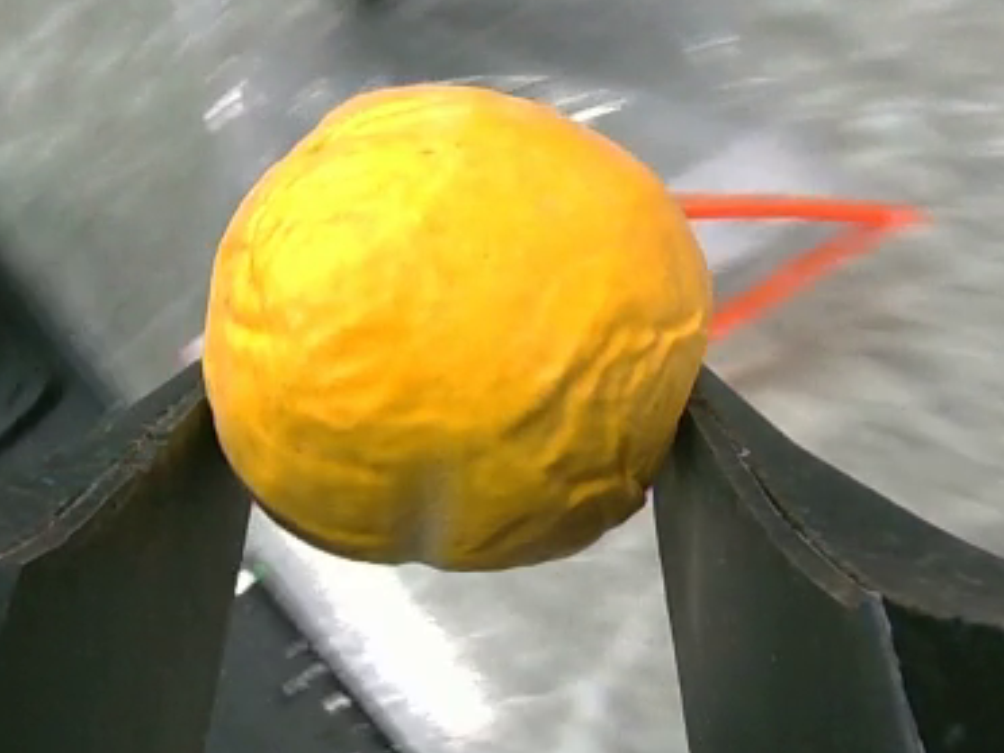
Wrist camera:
Order the orange zip strip at (867,222) and the yellow fruit by distance to the camera: which is closest? Answer in a sentence.
Checking the orange zip strip at (867,222) against the yellow fruit, the one with less depth is the yellow fruit.
How wide should I open the fingers to get around the yellow fruit, in centimeters? Answer in a sentence.
The width across the yellow fruit works out to 5.4 centimetres.
